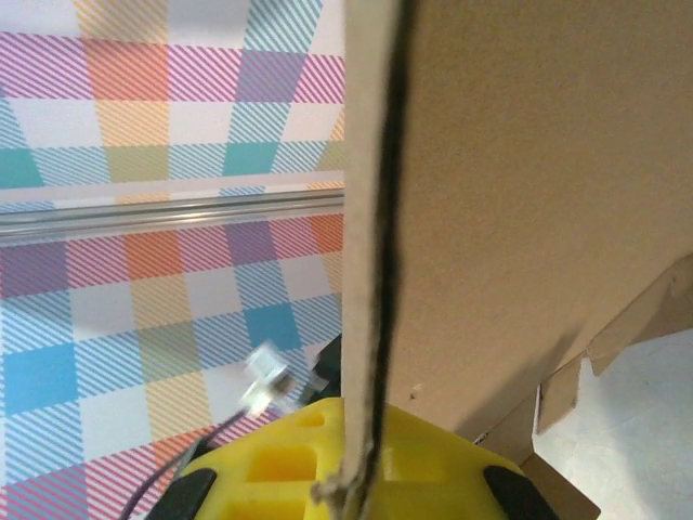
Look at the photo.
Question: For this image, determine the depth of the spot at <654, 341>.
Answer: The depth is 18.1 in.

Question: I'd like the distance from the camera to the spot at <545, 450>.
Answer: Its depth is about 24.2 in.

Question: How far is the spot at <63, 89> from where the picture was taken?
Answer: That's 19.7 in.

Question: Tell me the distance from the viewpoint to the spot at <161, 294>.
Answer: About 28.3 in.

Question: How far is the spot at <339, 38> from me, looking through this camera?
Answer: Approximately 21.9 in.

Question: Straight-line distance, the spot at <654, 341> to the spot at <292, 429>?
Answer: roughly 20.5 in

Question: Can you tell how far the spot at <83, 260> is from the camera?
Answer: It's about 27.5 in away.

